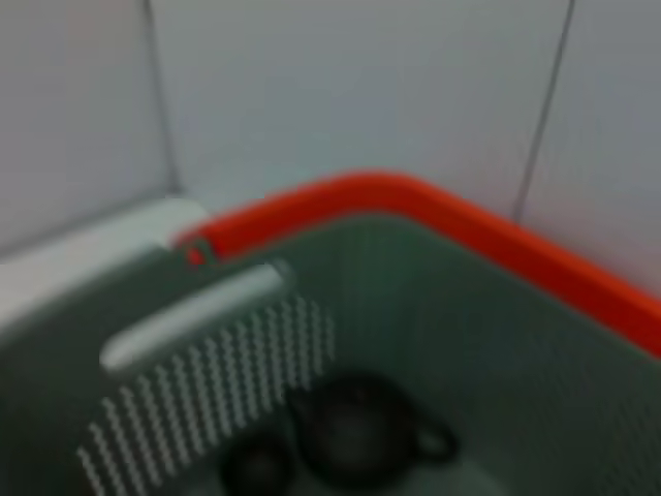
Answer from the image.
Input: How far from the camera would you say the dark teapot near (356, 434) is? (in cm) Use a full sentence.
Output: Seen from the camera, the dark teapot near (356, 434) lies at a depth of 38.5 cm.
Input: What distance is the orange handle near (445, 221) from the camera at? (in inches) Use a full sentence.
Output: Seen from the camera, the orange handle near (445, 221) lies at a depth of 13.5 in.
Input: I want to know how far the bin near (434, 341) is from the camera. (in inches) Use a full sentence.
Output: The bin near (434, 341) is at a depth of 15.4 in.
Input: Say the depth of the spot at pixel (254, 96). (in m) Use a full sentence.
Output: The distance between the lens and the spot at pixel (254, 96) is 0.506 m.
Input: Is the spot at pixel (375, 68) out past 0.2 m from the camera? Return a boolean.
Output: True
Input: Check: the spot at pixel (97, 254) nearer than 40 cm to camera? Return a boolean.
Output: False
